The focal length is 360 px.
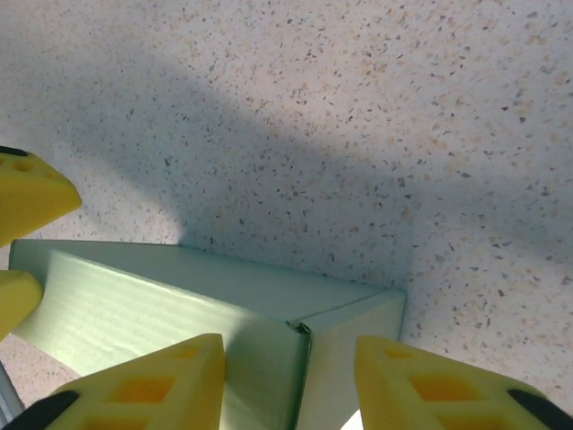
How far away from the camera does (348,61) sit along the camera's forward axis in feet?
0.641

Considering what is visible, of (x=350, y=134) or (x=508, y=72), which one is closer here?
(x=508, y=72)

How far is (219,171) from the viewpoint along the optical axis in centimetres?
23.6

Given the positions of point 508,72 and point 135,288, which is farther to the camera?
point 508,72

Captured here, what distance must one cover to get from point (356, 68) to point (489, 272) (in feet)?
0.397

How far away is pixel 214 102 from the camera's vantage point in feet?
0.798

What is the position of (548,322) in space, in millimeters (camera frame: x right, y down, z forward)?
(104, 43, 142)

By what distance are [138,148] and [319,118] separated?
0.511ft

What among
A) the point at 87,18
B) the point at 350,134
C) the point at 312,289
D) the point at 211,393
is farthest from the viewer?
the point at 87,18

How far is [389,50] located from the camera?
0.184m

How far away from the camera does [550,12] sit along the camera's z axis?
0.150m

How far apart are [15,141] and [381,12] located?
40.4cm

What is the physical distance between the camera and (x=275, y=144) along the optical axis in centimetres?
21.5

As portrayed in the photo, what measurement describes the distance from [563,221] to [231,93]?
0.192m

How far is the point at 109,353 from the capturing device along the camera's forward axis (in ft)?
0.397

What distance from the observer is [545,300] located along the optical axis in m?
0.143

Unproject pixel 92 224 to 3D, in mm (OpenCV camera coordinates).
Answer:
(-166, 8, 304)

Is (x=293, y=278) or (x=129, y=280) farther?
(x=293, y=278)

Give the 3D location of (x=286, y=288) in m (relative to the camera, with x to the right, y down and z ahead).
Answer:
(0.000, 0.028, 0.135)

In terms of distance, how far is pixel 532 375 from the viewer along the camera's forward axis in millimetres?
143

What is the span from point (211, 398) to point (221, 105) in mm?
198

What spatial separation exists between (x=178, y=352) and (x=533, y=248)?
0.469ft

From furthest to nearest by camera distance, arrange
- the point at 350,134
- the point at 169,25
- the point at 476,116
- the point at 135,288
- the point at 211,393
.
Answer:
the point at 169,25, the point at 350,134, the point at 476,116, the point at 135,288, the point at 211,393
